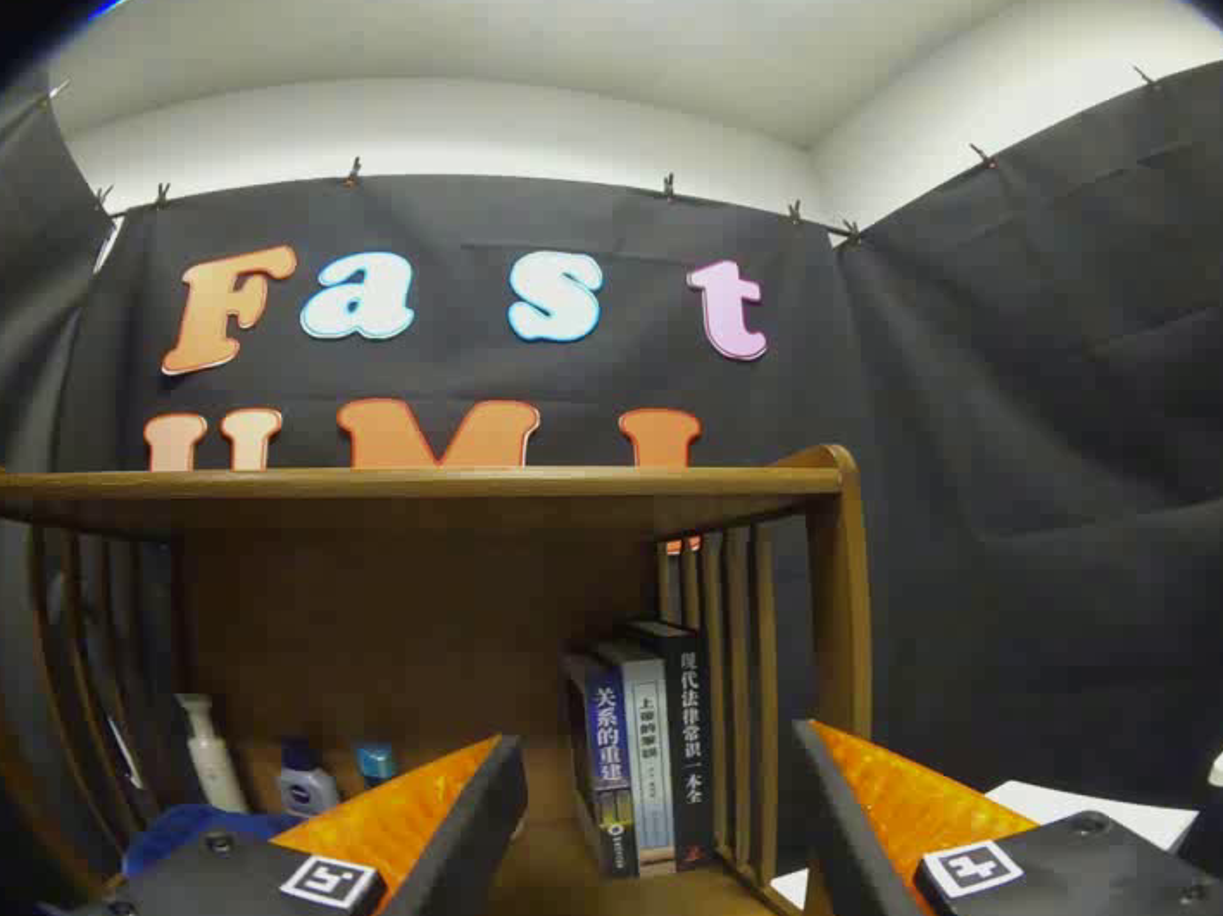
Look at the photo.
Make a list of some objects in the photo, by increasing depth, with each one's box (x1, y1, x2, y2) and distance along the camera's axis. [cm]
- plastic bottle: [278, 738, 340, 818], 40.8 cm
- book: [562, 654, 638, 878], 42.3 cm
- book: [595, 640, 676, 876], 43.5 cm
- book: [624, 619, 716, 871], 44.7 cm

